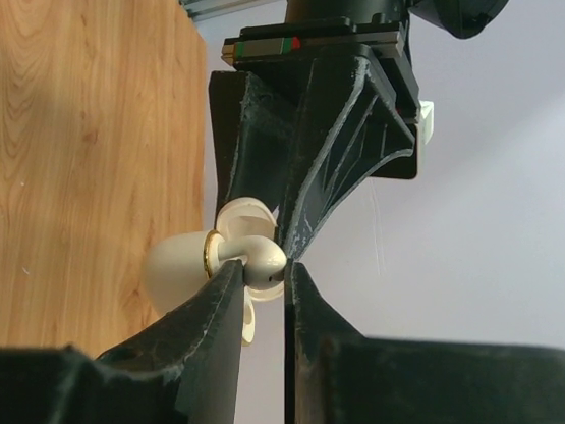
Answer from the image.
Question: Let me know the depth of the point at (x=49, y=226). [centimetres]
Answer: 33.9 centimetres

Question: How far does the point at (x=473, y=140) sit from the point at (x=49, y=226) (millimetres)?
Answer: 486 millimetres

